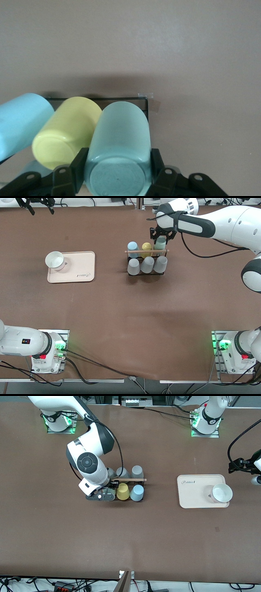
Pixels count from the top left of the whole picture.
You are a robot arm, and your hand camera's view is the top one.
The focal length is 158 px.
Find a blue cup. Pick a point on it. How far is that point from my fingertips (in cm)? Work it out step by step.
Where the fingertips would meet: at (121, 156), depth ≈ 16.4 cm
Blue cup: at (18, 123), depth ≈ 19.5 cm
Ahead = object depth − fingertip depth = 19.5 − 16.4 = 3.1 cm
Right of the fingertips ≈ -13.0 cm
Down from the fingertips ≈ -2.9 cm
Straight-line distance = √(ahead² + right² + down²) = √(3.1² + (-13.0)² + (-2.9)²) = 13.7 cm
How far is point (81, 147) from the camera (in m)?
0.176
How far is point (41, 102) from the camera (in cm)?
23.7
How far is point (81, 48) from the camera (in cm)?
29.7
